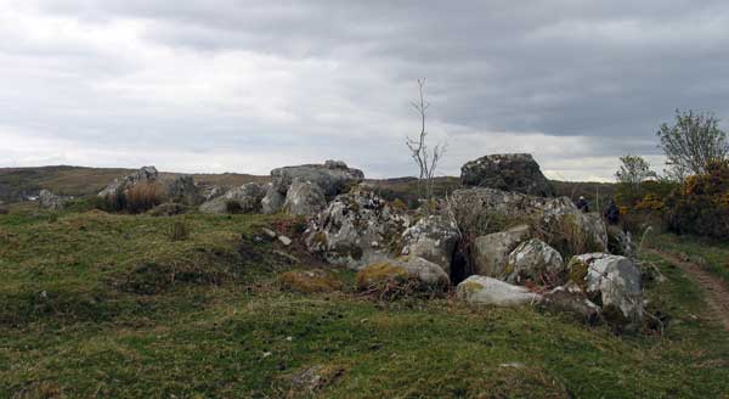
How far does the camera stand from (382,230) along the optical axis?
17109 mm

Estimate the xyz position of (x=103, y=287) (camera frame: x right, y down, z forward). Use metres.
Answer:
(-4.93, 1.67, 11.20)

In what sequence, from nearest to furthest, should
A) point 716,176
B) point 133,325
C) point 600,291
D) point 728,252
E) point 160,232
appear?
point 133,325 < point 600,291 < point 160,232 < point 728,252 < point 716,176

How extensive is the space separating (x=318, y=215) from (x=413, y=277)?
610 cm

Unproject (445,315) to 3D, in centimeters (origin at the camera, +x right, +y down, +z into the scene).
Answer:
(147, 210, 1073)

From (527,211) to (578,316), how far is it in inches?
312

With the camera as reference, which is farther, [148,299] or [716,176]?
[716,176]

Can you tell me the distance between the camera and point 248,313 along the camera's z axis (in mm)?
10219

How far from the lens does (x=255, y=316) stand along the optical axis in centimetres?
1004

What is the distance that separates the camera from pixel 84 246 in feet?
45.6

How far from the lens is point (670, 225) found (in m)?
31.4

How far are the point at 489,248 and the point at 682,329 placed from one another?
4.72 m

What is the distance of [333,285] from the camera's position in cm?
1313

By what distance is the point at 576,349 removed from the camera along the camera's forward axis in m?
9.19

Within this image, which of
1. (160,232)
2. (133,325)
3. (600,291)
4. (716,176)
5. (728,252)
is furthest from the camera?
(716,176)

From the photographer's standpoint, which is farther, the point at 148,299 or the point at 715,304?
the point at 715,304

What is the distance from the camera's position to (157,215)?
21109 mm

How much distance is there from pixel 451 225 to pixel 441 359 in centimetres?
810

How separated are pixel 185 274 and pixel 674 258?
17.0 meters

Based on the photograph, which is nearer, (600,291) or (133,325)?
(133,325)

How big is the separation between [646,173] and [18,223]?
132ft

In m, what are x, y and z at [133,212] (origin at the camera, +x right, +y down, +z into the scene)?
(-9.02, 0.50, 23.08)

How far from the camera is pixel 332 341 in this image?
30.4 feet
